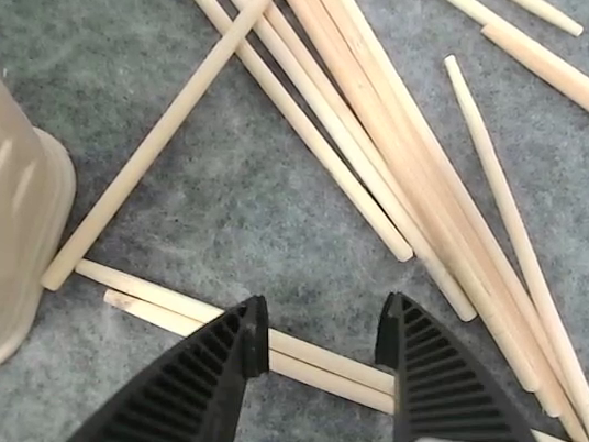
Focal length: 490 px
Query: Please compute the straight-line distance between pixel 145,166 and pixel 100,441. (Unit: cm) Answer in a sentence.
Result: The distance of pixel 145,166 from pixel 100,441 is about 9.2cm.
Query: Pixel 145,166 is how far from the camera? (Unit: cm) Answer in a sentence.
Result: The z-distance from the camera to pixel 145,166 is 15.5cm.
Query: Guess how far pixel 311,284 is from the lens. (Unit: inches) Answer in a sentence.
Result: The estimated depth of pixel 311,284 from the camera is 6.3in.
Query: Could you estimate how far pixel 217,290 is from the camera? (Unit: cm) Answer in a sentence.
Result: From the lens, pixel 217,290 is about 15.4cm away.
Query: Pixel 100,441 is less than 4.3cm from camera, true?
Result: Nope.
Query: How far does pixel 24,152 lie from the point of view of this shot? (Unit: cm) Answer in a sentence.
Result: From the lens, pixel 24,152 is about 12.2cm away.
